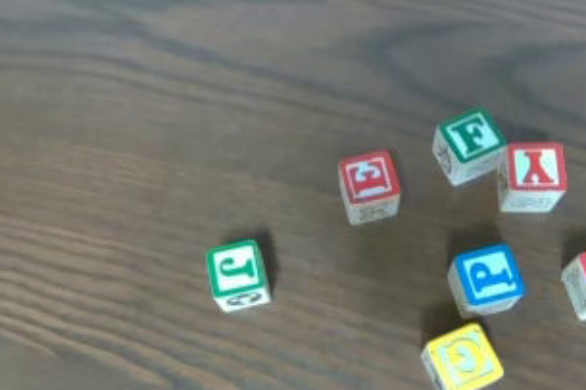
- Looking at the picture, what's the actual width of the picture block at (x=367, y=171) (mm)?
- Looks like 32 millimetres.
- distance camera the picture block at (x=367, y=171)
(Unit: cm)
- I'd say 36.5 centimetres.
